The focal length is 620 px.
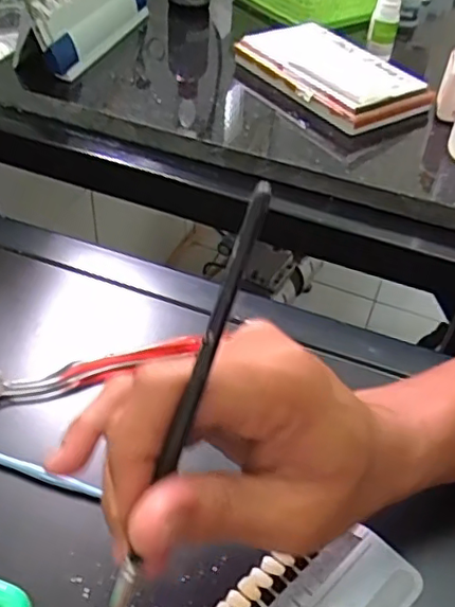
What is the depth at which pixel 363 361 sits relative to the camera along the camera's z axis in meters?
0.420

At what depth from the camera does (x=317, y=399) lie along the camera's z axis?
21.3cm

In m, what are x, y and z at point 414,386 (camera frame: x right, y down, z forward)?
(0.094, 0.042, 0.308)

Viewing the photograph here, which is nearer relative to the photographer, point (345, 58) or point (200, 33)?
point (345, 58)

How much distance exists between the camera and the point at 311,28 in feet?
1.931

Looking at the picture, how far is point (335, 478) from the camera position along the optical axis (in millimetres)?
218

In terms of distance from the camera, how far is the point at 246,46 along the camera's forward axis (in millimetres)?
570

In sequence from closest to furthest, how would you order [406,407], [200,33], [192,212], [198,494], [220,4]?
[198,494]
[406,407]
[192,212]
[200,33]
[220,4]

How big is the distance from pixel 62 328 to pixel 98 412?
297 millimetres

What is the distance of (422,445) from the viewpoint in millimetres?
268

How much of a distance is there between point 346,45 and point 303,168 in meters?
0.178

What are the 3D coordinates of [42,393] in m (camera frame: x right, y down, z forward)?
(-0.114, 0.056, 0.383)

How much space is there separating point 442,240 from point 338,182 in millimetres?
87

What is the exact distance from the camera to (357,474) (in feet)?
0.732

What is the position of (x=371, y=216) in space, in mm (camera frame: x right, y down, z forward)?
(107, -63, 464)

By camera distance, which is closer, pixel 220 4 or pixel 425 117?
pixel 425 117

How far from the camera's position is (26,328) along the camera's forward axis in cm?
58.2

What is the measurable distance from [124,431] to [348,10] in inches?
23.42

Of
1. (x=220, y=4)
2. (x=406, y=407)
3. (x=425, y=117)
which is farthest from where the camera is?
(x=220, y=4)

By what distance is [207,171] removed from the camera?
48.7cm

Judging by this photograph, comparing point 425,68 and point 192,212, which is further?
point 425,68

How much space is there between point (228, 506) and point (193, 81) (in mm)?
618
